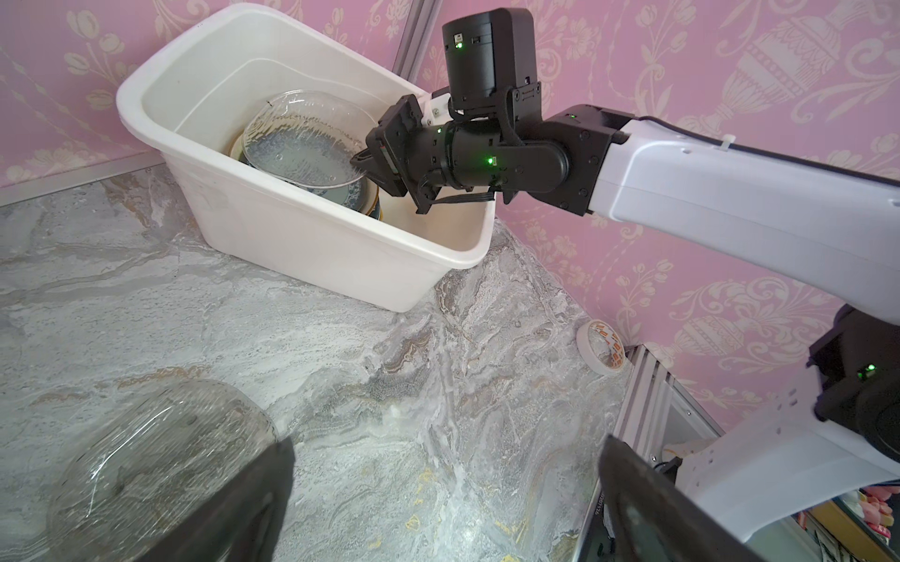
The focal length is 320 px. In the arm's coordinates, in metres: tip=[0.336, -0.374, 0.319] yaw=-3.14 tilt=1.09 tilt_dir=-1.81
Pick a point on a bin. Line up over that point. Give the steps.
Bin: at (317, 244)
Where the gripper would land: (321, 483)
Gap right in the picture: about -0.056 m
Gap up in the picture: about 0.195 m
Picture right, in the arm's axes = (cos(yaw), sin(yaw)) = (cos(-3.14), sin(-3.14)) = (-1.000, -0.002)
Picture up, in the arm's axes = (-sin(yaw), cos(yaw)) = (0.002, -1.000)
Move = gap right * picture right + gap up * picture up = -0.056 * (-1.000, -0.002) + 0.195 * (0.002, -1.000) = (0.056, -0.195) m
Target = tip + move = (0.336, -0.374) + (0.056, -0.195) = (0.392, -0.569) m
Distance to move = sqrt(0.056^2 + (-0.195)^2) = 0.203 m
Already lined up (within 0.02 m)? 0.203 >= 0.02, so no
